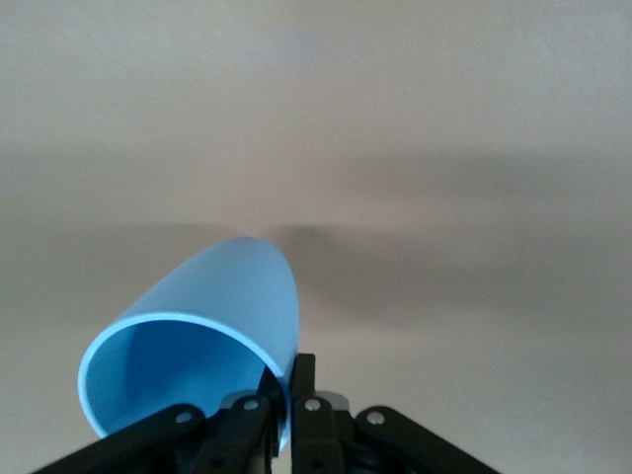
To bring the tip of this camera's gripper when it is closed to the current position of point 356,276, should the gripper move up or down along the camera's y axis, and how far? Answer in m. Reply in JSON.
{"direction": "up", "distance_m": 0.029}

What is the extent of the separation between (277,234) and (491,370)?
8.83 inches

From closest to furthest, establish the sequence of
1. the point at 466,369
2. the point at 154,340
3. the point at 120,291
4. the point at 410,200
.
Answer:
1. the point at 154,340
2. the point at 410,200
3. the point at 120,291
4. the point at 466,369

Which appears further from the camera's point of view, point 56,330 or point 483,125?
point 56,330

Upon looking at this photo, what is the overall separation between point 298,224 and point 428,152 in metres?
0.107

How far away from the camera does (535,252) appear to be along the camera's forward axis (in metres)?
0.296

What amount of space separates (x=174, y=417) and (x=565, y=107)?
29.3 centimetres

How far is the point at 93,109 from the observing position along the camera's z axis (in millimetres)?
262

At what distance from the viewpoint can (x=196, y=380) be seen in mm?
187

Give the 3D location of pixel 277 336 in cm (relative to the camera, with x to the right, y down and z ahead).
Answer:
(-1.5, 3.5, 13.8)

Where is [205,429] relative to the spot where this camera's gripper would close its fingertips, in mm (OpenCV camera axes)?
(-22, -4, -52)

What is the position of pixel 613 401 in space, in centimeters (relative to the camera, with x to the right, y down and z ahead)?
(27.0, 14.9, 34.7)

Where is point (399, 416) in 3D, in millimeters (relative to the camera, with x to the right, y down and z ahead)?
(24, 52, 111)

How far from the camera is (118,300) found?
31.6cm

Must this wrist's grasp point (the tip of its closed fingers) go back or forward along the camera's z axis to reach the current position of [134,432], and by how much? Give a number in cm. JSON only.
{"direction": "back", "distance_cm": 6.1}

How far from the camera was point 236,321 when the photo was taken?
0.125 meters

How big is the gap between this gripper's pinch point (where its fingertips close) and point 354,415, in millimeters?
224

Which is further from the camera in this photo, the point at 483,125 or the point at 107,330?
the point at 483,125

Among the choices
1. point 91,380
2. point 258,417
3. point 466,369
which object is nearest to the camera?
point 258,417

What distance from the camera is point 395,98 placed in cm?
25.7

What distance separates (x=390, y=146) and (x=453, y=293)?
0.131 meters

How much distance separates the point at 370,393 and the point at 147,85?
0.308 meters

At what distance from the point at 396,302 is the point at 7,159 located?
31.3 centimetres

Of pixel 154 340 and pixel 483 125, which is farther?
pixel 483 125

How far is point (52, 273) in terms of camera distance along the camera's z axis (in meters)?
0.308

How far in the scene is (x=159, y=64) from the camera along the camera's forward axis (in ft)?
0.826

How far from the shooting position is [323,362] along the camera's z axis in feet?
1.101
